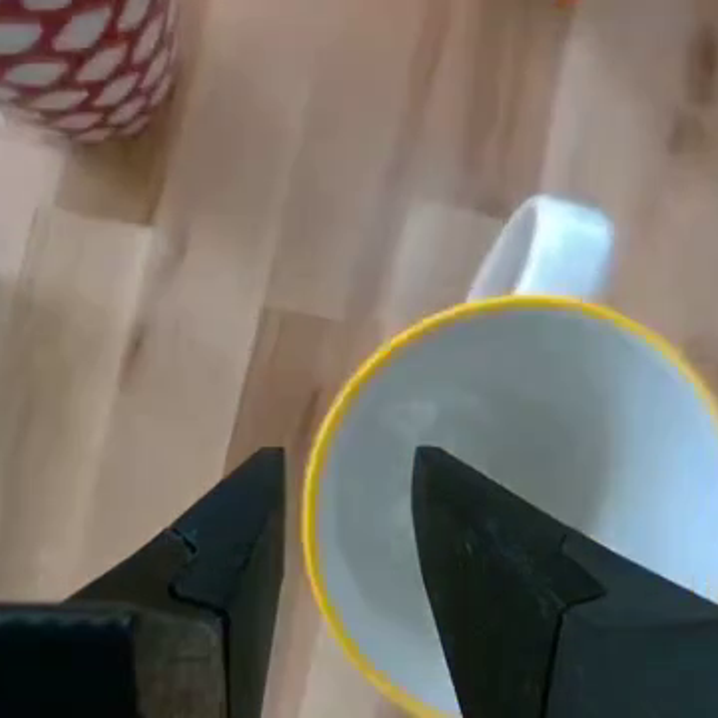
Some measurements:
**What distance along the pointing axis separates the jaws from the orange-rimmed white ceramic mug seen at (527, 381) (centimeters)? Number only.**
3.1

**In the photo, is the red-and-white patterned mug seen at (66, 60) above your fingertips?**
yes

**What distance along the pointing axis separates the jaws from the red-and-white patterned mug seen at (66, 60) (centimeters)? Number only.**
8.2

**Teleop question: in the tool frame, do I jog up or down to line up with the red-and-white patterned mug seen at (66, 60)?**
up

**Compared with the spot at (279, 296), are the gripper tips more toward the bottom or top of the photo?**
bottom

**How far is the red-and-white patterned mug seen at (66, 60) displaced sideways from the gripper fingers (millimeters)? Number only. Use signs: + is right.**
-69

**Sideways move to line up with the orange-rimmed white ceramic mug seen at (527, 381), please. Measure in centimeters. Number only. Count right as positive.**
3.8

